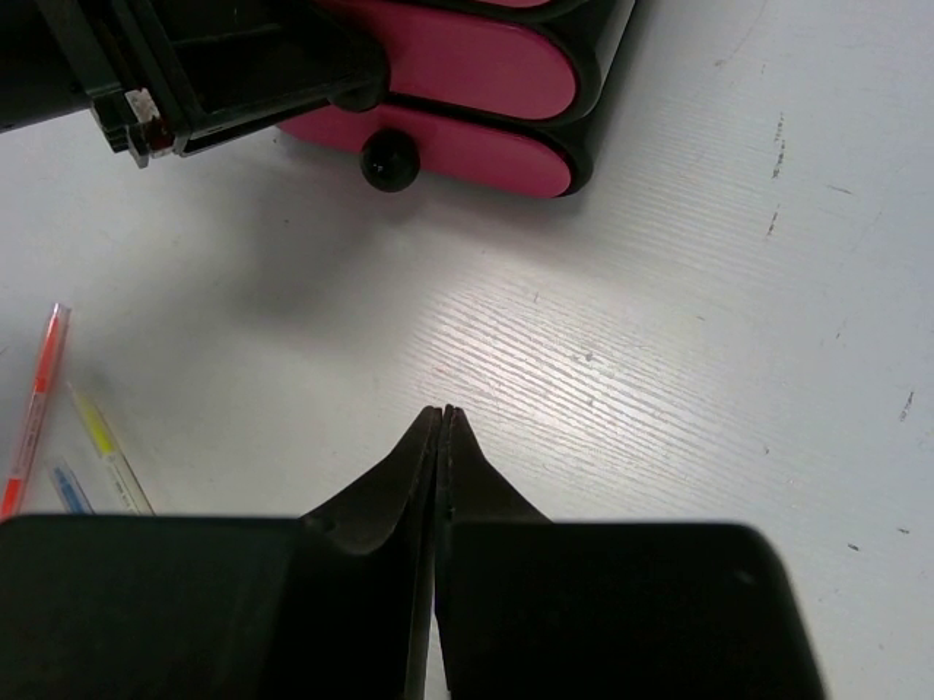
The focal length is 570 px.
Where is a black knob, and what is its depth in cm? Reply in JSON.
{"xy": [390, 164], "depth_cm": 28.0}
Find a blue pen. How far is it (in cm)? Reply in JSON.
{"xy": [69, 492], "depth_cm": 30.3}
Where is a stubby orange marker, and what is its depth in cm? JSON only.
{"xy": [53, 341], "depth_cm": 33.2}
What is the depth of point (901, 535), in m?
0.242
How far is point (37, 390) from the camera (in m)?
0.324
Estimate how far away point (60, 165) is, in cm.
36.8
